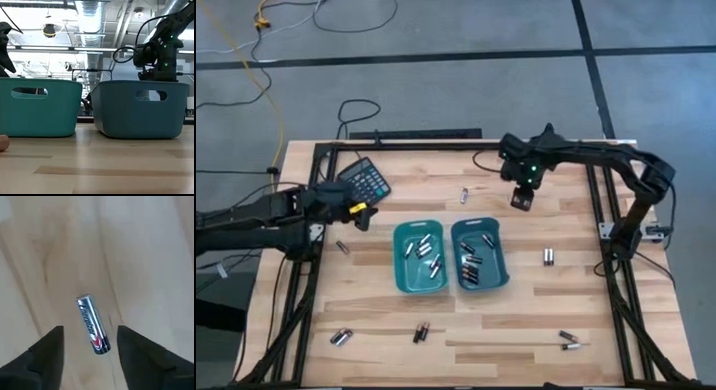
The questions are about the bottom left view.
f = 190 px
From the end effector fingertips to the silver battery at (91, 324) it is 5 cm.
